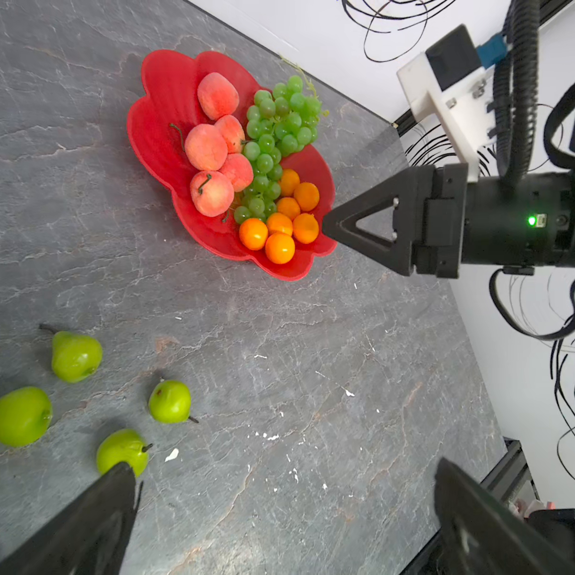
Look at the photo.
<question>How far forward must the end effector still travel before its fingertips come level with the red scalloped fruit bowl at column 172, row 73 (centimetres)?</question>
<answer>Around 31.6 centimetres to go.</answer>
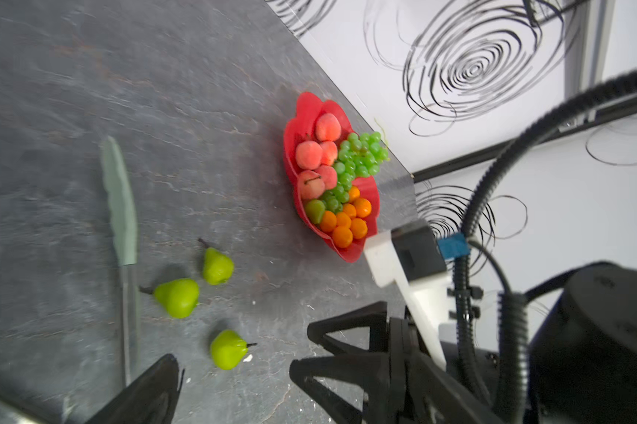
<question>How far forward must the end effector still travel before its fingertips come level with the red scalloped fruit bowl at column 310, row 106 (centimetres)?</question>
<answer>Around 35.4 centimetres to go.</answer>
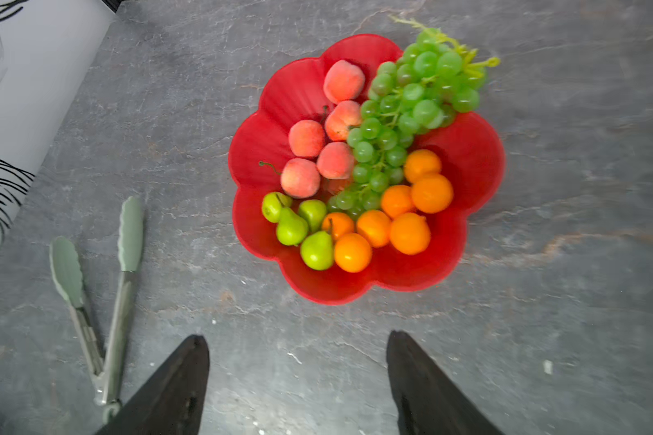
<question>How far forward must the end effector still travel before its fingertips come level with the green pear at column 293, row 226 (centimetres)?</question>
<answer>Around 15.8 centimetres to go.</answer>
